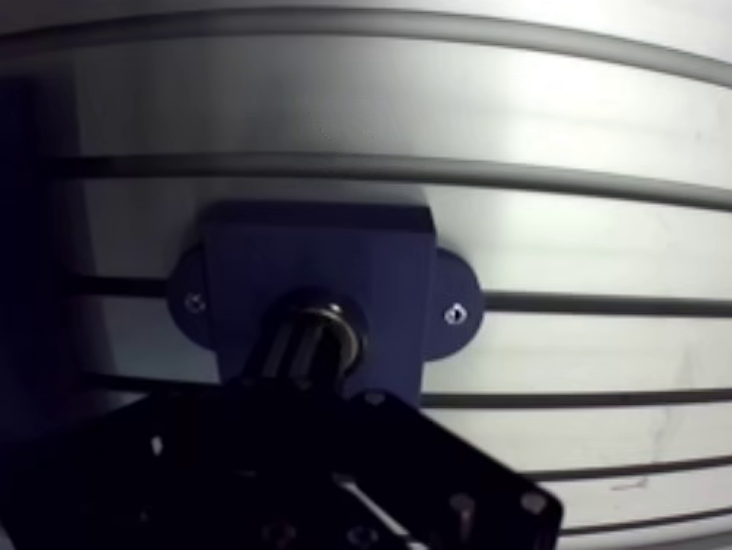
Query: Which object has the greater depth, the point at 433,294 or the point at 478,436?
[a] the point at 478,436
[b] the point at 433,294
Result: [a]
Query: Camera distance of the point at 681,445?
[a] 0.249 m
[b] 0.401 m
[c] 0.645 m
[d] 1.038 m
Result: [a]
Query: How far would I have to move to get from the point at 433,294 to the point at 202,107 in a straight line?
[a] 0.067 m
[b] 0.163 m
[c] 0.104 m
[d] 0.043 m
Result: [c]
